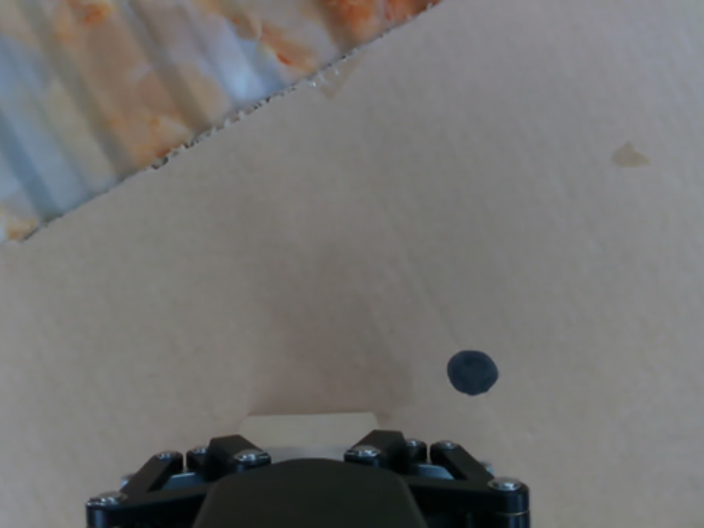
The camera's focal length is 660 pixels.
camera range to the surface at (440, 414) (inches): 12.2
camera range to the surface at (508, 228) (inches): 12.4
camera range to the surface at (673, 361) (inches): 12.6
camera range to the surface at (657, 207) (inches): 12.6
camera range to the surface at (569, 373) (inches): 12.4
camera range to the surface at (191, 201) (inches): 11.9
